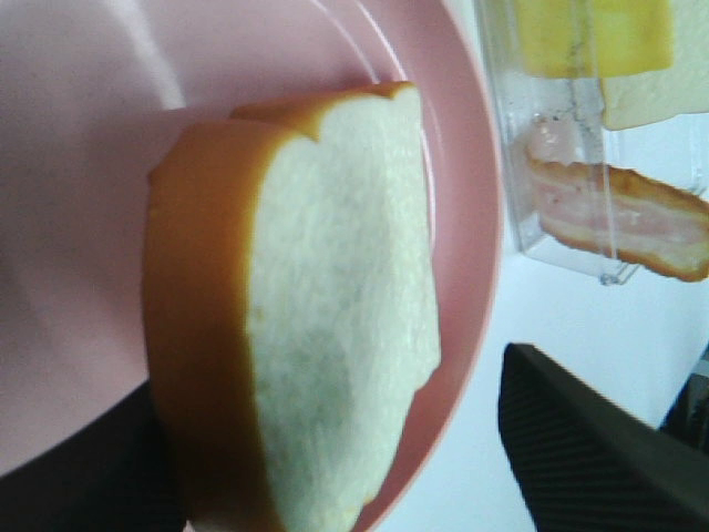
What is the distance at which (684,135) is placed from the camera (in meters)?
0.330

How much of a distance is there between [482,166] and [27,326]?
0.160m

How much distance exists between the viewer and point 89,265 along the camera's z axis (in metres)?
0.143

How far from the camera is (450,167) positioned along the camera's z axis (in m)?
0.216

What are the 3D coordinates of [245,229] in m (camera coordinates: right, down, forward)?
(-0.015, -0.002, 0.076)

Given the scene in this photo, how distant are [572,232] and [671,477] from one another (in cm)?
20.6

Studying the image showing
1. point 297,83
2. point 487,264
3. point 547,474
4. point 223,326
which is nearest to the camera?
point 223,326

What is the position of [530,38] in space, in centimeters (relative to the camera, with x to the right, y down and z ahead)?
(7.7, -8.8, 23.8)

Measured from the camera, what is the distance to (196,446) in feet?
0.262

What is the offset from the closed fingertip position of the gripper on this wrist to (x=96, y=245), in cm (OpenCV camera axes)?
(-6.7, -3.1, 2.3)

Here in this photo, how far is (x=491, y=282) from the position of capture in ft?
0.723

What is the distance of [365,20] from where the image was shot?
182mm

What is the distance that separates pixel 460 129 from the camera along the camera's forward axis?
209mm

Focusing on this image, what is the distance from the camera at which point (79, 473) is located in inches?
2.87

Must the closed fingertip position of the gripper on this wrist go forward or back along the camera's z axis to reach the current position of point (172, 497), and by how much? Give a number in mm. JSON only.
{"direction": "back", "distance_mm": 26}

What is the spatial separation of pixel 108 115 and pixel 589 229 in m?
0.206

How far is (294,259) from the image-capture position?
0.286ft

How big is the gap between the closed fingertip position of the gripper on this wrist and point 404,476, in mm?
99

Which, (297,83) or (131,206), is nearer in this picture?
(131,206)

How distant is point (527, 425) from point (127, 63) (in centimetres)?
12.8

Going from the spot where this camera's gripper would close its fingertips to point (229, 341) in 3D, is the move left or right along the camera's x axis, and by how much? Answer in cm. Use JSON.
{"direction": "left", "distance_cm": 1.7}

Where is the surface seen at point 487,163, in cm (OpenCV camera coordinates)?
(5.2, -3.0, 21.2)

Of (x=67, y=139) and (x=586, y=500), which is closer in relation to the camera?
(x=586, y=500)

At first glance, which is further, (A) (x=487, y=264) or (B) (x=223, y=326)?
(A) (x=487, y=264)

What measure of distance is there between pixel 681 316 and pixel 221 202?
0.523 metres

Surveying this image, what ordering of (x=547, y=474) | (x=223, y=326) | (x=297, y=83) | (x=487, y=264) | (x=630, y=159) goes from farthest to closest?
1. (x=630, y=159)
2. (x=487, y=264)
3. (x=297, y=83)
4. (x=547, y=474)
5. (x=223, y=326)

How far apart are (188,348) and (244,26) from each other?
0.117m
